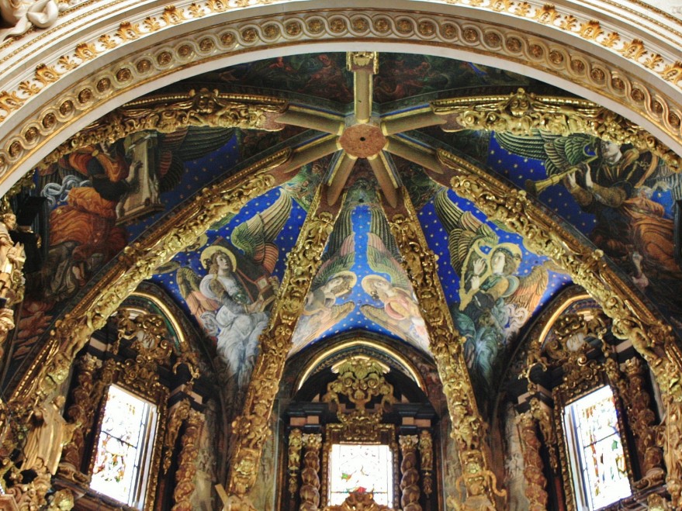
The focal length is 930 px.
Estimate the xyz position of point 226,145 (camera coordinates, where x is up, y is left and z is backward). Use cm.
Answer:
(154, 159, -1296)

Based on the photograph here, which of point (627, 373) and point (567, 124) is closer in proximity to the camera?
point (567, 124)

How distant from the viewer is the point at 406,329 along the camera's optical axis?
15.6 metres

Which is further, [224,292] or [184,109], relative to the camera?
[224,292]

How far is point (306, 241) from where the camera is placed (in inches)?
537

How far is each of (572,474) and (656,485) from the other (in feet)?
4.98

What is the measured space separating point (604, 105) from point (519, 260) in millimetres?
4868

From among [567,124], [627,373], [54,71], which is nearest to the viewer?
[54,71]

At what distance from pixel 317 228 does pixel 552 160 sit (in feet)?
11.4

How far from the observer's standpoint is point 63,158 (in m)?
11.5

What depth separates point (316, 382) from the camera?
50.9 feet

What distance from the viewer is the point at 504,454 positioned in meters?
14.1

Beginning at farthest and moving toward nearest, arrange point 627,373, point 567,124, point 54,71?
point 627,373 → point 567,124 → point 54,71

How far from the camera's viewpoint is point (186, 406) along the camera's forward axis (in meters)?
13.7

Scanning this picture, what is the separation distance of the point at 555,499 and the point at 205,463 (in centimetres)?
509

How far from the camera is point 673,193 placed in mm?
11495

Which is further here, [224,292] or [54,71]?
[224,292]

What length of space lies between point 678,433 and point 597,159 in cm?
360

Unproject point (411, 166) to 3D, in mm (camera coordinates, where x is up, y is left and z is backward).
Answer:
(1308, -1035, -13624)

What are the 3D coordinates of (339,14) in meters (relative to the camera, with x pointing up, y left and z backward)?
(2.62, 0.02, -10.09)

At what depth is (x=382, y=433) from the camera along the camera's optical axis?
1475 cm

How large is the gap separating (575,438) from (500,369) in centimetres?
186

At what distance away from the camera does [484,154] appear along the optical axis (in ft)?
42.8
